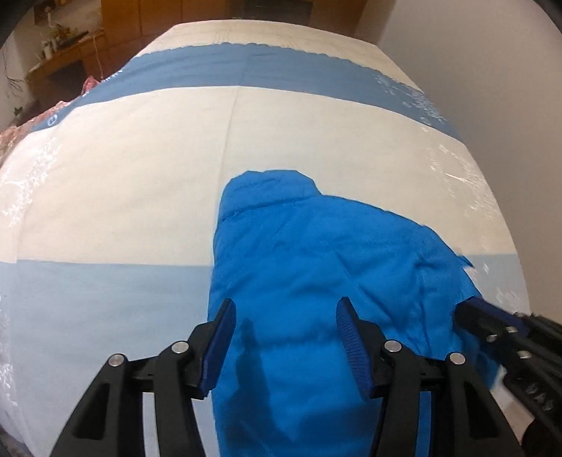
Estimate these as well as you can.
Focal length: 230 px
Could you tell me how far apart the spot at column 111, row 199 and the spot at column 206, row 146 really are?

They're about 13.9cm apart.

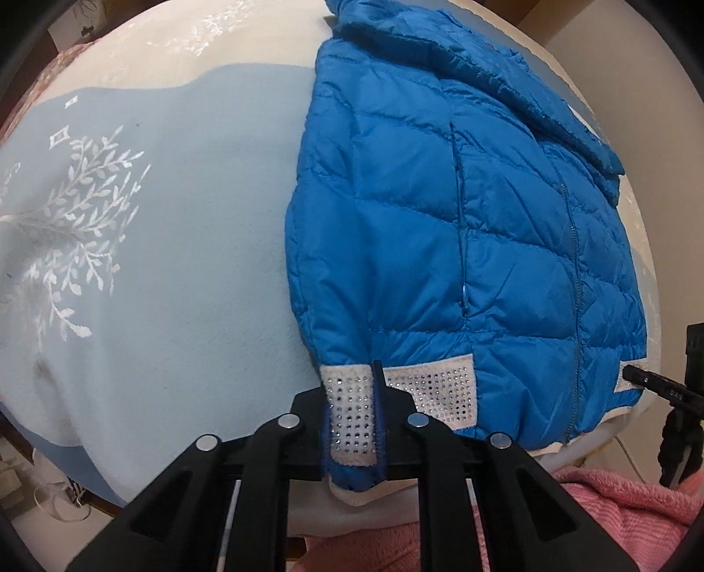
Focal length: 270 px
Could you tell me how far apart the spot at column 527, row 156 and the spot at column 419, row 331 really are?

They're about 17.6cm apart.

